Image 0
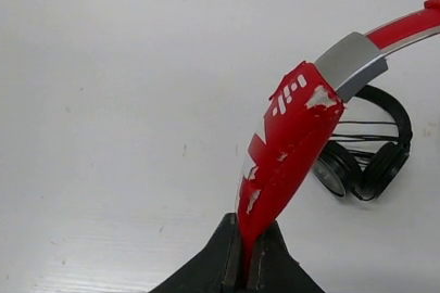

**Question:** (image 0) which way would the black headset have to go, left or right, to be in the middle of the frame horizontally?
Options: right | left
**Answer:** left

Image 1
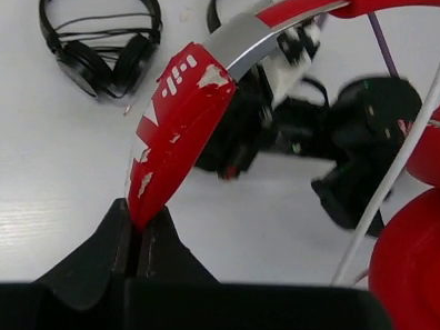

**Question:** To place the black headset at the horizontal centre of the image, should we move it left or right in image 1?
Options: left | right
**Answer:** right

